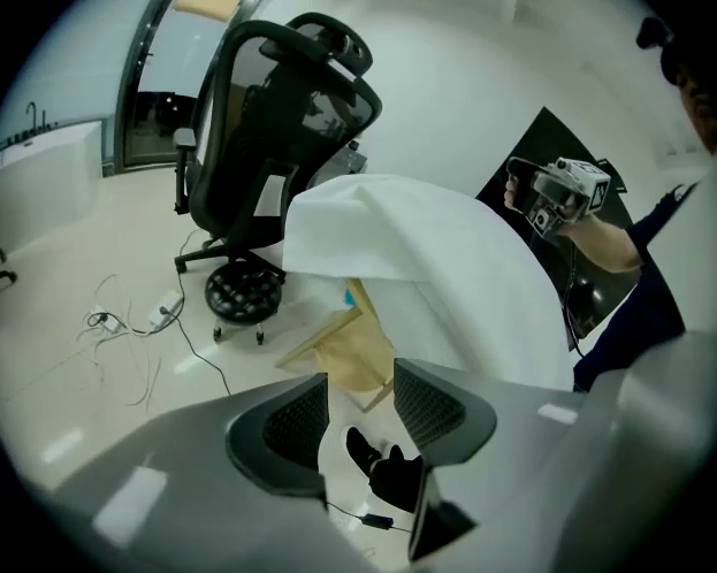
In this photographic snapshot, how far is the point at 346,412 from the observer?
75.4cm

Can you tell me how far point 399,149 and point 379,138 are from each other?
0.211 metres

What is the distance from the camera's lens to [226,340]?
0.688 meters

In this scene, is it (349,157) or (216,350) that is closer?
(216,350)

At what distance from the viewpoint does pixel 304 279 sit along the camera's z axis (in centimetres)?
121.8

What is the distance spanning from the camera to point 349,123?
453 mm

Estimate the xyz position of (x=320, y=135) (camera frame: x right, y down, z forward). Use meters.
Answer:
(-0.129, -0.507, 0.461)

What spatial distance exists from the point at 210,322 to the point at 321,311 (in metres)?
0.641

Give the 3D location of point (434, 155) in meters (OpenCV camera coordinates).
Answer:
(0.571, -0.979, 1.050)

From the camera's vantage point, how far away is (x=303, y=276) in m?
1.224

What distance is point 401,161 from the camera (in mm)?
1178

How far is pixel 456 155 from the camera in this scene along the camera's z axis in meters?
0.978

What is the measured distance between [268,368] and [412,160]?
1.658 metres

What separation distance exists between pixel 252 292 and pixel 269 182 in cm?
45.7

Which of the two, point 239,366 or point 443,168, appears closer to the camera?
point 239,366

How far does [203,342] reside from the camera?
0.617 m

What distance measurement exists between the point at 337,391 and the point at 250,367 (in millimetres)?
432

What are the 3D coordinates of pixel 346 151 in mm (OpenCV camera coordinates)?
(-84, -963, 1043)

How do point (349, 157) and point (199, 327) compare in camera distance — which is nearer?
point (199, 327)

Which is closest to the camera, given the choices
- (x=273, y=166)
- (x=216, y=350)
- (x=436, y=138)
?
(x=273, y=166)

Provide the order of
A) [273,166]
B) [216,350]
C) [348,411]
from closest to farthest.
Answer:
[273,166], [216,350], [348,411]

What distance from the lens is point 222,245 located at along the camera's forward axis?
32.58 inches

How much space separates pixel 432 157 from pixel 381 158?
1.360 feet
